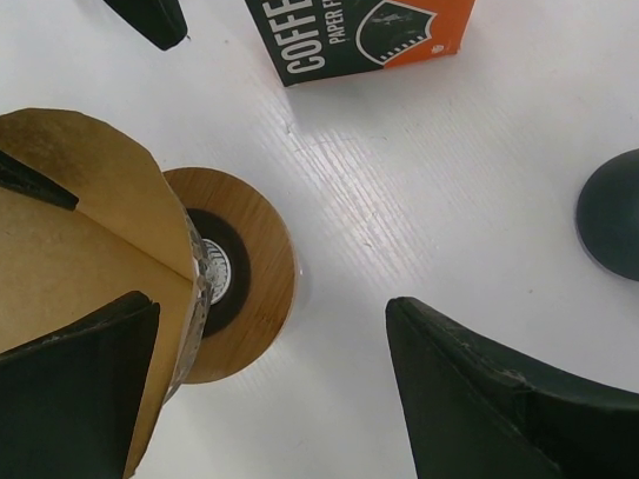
Q1. Give me the range from the camera to the coffee filter box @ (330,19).
A1. 27.8 cm

Q2. aim check on the coffee filter box, tolerance 1.6 cm
Yes or no?
A2. no

